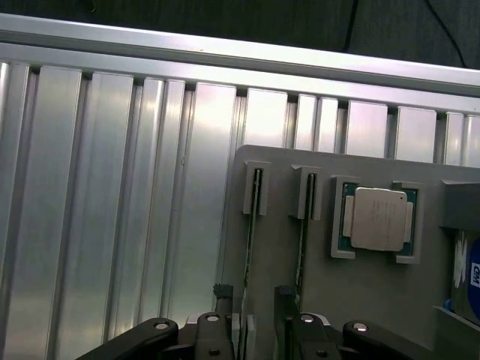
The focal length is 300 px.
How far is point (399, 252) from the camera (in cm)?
20.9
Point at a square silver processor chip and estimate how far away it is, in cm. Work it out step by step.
Position in the image: (379, 208)
Edge pixels: (376, 250), (381, 189)
Span in pixels = √((381 - 376)² + (250 - 189)²) = 61 px
Physical span ≈ 4.3 cm
Depth = focal length × physical span / span in pixels = 300 × 4.3 / 61 = 21.1 cm
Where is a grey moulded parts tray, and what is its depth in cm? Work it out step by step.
Position in the image: (392, 289)
Edge pixels: (223, 249), (451, 271)
Span in pixels = √((451 - 223)² + (271 - 249)²) = 229 px
Physical span ≈ 17.2 cm
Depth = focal length × physical span / span in pixels = 300 × 17.2 / 229 = 22.5 cm
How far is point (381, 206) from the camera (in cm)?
20.6
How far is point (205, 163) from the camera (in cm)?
22.2
